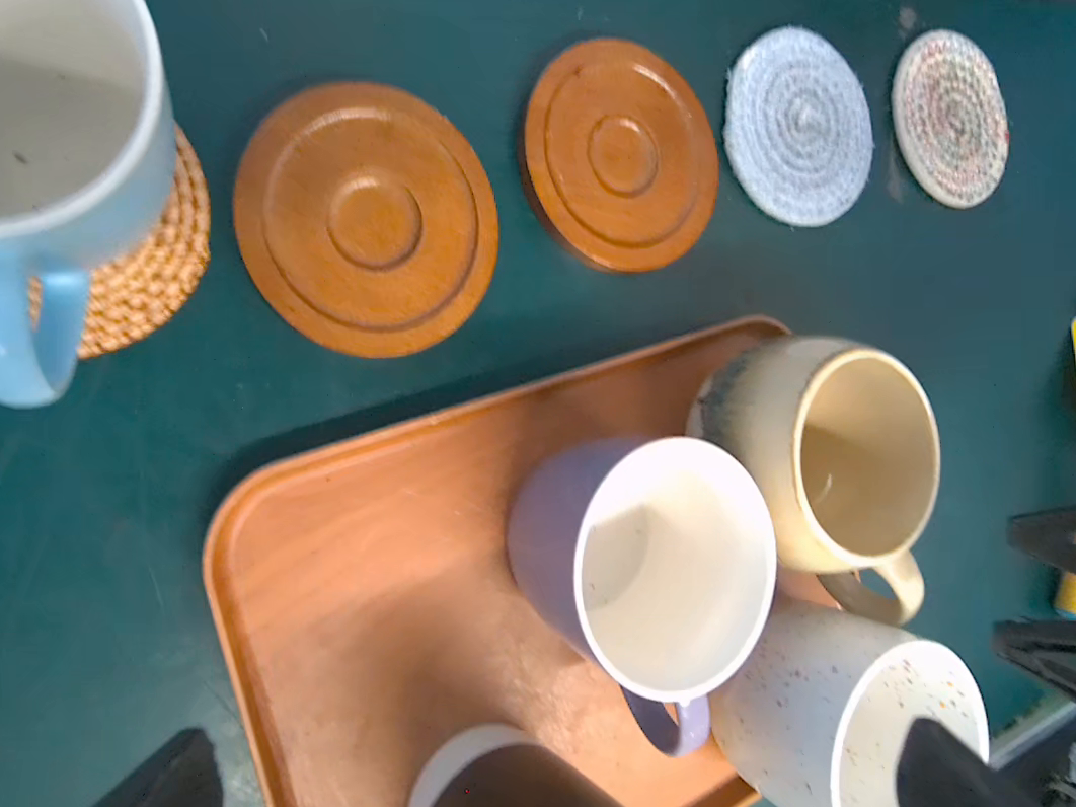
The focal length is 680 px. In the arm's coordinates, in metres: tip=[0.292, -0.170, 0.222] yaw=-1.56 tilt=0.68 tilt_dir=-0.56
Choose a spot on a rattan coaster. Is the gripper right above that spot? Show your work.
Rattan coaster: at (145, 285)
Spot straight below the gripper: (361, 497)
Offset right in the picture ≈ -0.081 m
Offset up in the picture ≈ 0.080 m
Picture right, in the arm's axes = (cos(yaw), sin(yaw)) = (cos(-1.56), sin(-1.56)) = (0.011, -1.000)
Picture up, in the arm's axes = (-sin(yaw), cos(yaw)) = (1.000, 0.011)
Move = offset right × picture right + offset up × picture up = -0.081 × (0.011, -1.000) + 0.080 × (1.000, 0.011) = (0.079, 0.082) m
Target = tip + move = (0.292, -0.170) + (0.079, 0.082) = (0.371, -0.088) m
Length of the move = √(0.079² + 0.082²) = 0.114 m
Lined up (within 0.02 m)? 0.114 ≥ 0.02, so no
